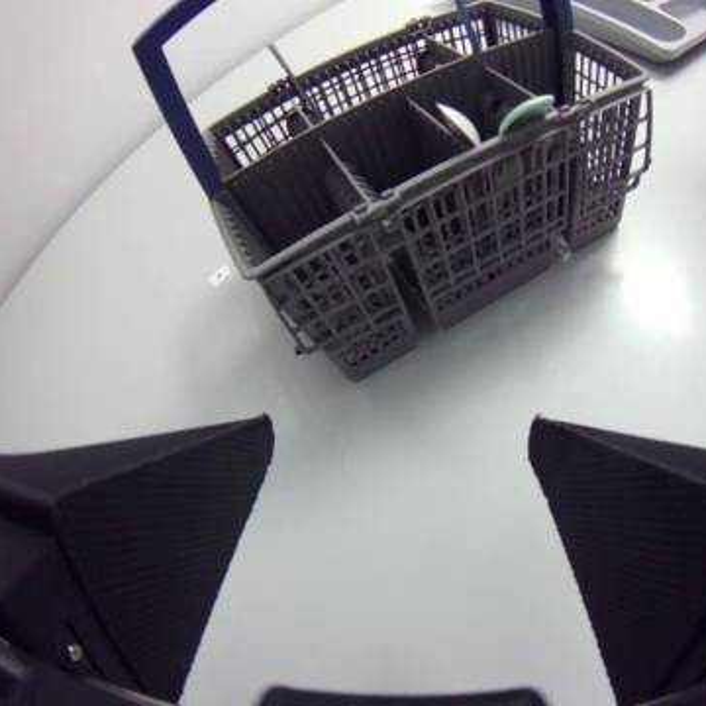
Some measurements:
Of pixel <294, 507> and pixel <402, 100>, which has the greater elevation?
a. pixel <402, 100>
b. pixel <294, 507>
a. pixel <402, 100>
